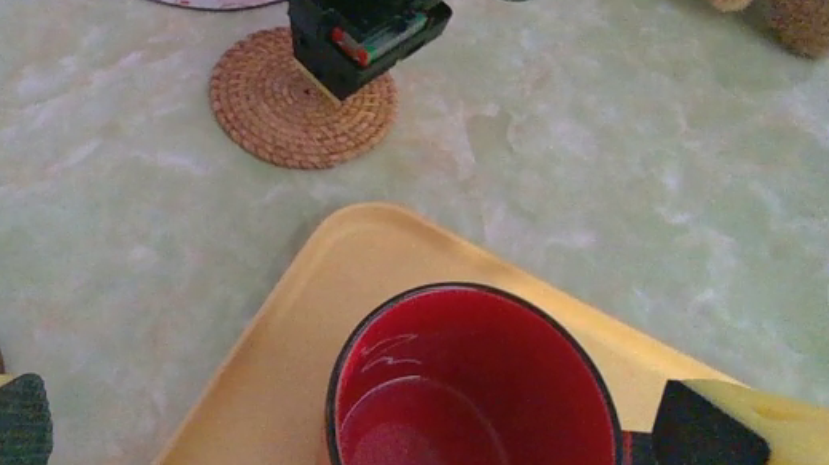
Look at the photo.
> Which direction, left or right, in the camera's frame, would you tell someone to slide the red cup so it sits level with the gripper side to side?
left
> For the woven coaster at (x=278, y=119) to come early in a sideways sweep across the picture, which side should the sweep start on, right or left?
left
